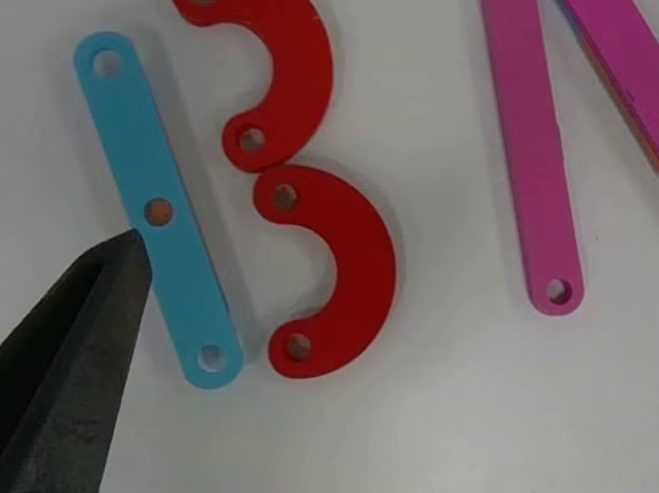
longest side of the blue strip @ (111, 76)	0.120 m
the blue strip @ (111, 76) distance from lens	0.251 m
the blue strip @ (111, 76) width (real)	0.020 m
